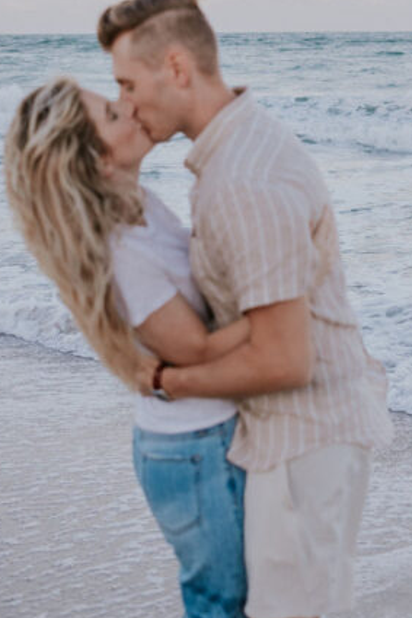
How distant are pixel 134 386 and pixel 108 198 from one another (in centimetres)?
41

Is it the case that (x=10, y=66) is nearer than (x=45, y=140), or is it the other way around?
(x=45, y=140)

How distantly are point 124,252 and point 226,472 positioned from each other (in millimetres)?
510

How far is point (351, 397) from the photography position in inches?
97.4

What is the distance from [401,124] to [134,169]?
2221cm

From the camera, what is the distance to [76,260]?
2366 mm

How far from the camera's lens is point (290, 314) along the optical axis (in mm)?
2274

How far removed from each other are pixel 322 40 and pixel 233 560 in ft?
177

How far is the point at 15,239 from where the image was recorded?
11.0m

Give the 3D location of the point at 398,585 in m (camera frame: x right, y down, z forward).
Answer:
(0.69, 0.98, 4.26)

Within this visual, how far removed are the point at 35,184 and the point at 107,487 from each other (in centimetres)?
305

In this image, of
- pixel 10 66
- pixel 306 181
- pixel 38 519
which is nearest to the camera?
pixel 306 181

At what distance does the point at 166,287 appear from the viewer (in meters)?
2.38

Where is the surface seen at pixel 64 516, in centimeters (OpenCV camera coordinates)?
(-57, 84, 492)

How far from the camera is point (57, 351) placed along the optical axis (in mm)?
7581

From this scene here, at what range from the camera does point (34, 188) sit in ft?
7.80

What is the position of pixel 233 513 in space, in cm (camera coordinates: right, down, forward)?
(6, 42, 250)

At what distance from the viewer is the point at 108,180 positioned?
2406mm

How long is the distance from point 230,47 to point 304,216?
5041 cm

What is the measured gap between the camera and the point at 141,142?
2.51 meters

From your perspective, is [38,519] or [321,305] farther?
[38,519]

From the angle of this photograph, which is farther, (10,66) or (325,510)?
(10,66)

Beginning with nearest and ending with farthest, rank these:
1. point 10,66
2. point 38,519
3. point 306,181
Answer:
point 306,181 → point 38,519 → point 10,66
